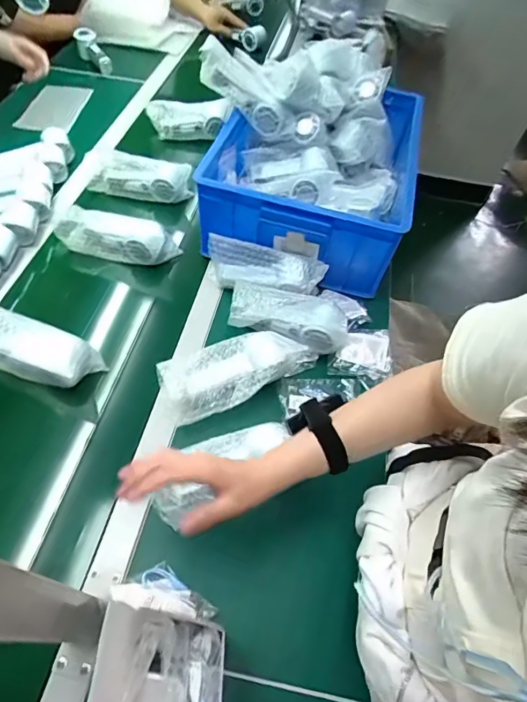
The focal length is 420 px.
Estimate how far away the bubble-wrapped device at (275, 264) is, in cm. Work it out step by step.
Edges: (208, 247), (327, 271)
Actual size ≈ 20.7 cm
Size in the image = √((327 − 208)² + (271 − 247)²) = 121 px
Depth = focal length × actual size / size in the image = 420 × 20.7 / 121 = 71.9 cm
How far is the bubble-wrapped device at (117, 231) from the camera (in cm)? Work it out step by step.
Edges: (54, 227), (182, 252)
Actual size ≈ 23.4 cm
Size in the image = √((182 − 54)² + (252 − 227)²) = 130 px
Depth = focal length × actual size / size in the image = 420 × 23.4 / 130 = 75.6 cm
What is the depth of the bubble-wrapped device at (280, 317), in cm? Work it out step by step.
Edges: (232, 297), (347, 333)
Actual size ≈ 19.0 cm
Size in the image = √((347 − 232)² + (333 − 297)²) = 121 px
Depth = focal length × actual size / size in the image = 420 × 19.0 / 121 = 66.0 cm
